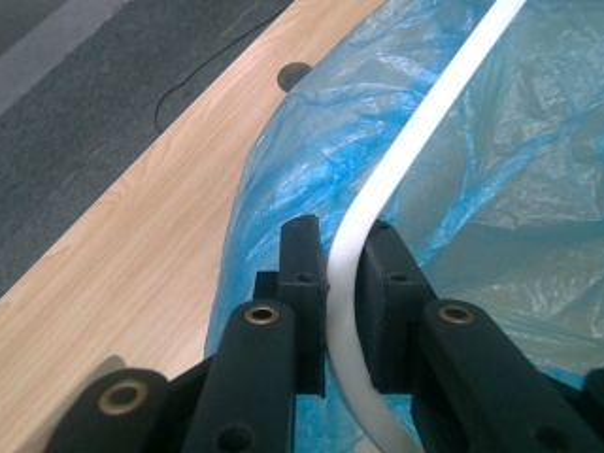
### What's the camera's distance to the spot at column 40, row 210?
About 114 cm

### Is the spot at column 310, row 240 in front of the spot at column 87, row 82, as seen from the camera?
Yes

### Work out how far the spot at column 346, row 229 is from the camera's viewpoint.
About 9 cm

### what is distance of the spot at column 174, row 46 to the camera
About 130 cm

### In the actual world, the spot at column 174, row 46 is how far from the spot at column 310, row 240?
About 140 cm

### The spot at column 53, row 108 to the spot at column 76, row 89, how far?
About 9 cm

